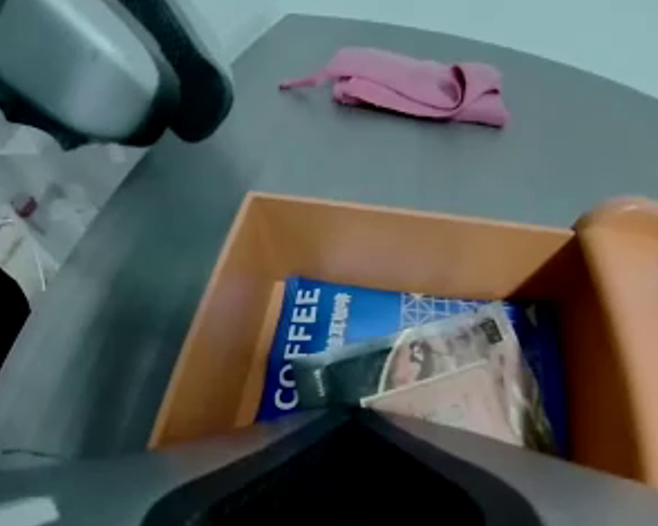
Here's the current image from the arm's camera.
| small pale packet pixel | (455, 374) |
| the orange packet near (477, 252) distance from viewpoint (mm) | No orange packet visible. |
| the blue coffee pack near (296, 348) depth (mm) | 133 |
